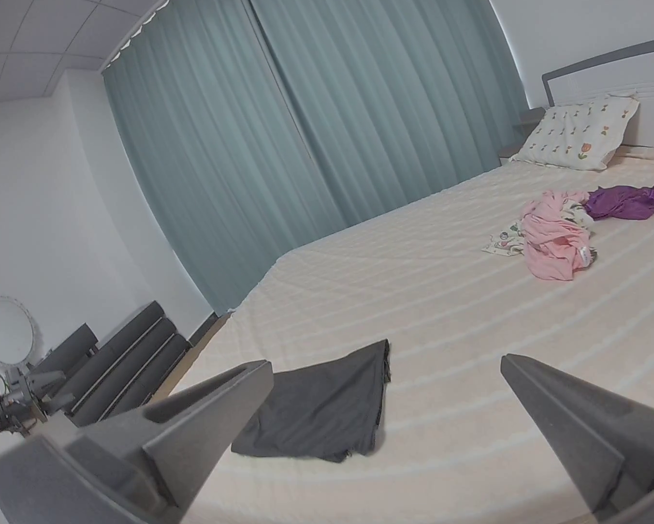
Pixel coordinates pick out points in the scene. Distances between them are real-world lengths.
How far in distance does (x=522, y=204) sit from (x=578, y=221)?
0.355 metres

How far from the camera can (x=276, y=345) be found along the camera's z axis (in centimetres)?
75.1

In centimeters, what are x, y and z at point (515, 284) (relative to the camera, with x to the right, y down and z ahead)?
(40.5, 5.9, 45.1)

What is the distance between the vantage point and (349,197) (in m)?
1.816

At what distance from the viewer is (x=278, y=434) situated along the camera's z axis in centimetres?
43.1

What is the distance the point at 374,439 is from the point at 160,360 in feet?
7.376

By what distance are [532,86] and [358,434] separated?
204.5 centimetres

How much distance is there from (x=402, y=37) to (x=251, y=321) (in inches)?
74.40

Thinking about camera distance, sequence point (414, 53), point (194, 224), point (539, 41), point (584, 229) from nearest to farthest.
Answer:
point (584, 229), point (539, 41), point (414, 53), point (194, 224)

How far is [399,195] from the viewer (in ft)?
5.677

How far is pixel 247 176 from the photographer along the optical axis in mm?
1921

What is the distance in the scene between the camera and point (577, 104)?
687mm

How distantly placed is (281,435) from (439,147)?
5.870 ft

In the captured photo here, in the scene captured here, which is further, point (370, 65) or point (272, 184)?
point (272, 184)

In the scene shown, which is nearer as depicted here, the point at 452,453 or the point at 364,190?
the point at 452,453

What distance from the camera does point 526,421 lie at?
0.778ft

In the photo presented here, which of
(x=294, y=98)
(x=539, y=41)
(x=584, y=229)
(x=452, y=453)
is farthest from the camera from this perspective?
(x=294, y=98)

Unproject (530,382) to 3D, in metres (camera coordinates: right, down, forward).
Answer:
(0.063, 0.041, 0.060)

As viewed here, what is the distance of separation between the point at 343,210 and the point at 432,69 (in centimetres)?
120.1

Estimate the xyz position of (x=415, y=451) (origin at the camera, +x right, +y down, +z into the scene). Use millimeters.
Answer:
(112, 274, 297)

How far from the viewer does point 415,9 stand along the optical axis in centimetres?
110.8

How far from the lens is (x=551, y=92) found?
0.871 m

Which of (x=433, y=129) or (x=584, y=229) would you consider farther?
(x=433, y=129)
